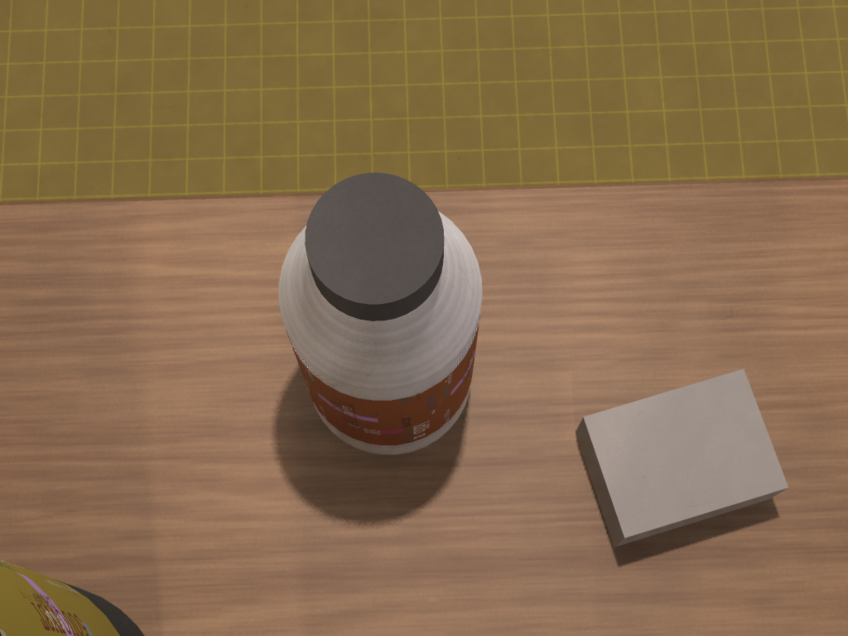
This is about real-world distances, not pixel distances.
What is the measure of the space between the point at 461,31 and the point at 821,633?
99.4cm

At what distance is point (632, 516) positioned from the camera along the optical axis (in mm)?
379

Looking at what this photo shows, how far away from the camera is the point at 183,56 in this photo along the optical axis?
4.286 ft

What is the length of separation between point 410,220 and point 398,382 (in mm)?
45

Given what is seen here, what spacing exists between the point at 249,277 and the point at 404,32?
93.0 cm

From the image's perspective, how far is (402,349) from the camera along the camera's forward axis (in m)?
0.313

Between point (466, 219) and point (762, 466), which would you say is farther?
point (466, 219)

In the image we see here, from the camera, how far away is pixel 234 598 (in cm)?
39.4

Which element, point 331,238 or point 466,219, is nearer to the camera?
point 331,238

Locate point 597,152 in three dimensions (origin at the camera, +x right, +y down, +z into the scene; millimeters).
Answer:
(162, -154, 1278)

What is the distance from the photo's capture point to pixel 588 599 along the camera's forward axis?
394 mm

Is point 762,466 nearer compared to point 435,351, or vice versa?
point 435,351

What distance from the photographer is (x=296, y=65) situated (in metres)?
1.304

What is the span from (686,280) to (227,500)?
155 mm

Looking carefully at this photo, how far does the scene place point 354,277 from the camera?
0.291 m

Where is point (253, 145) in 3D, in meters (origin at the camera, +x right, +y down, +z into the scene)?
(-0.159, -0.162, 1.281)

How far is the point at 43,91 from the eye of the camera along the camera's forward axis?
129.7cm
